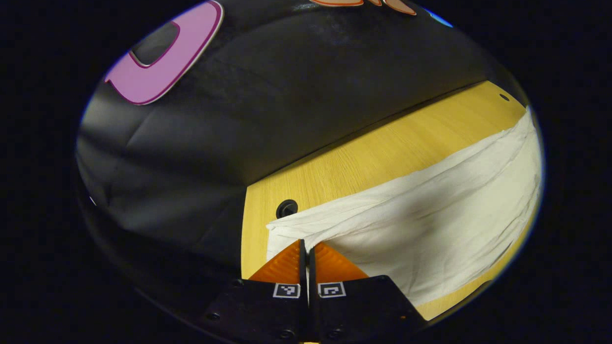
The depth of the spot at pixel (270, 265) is 9.8 cm.
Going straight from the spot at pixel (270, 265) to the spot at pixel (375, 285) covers 7.6 cm.
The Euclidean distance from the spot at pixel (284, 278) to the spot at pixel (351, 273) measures 4.5 cm.
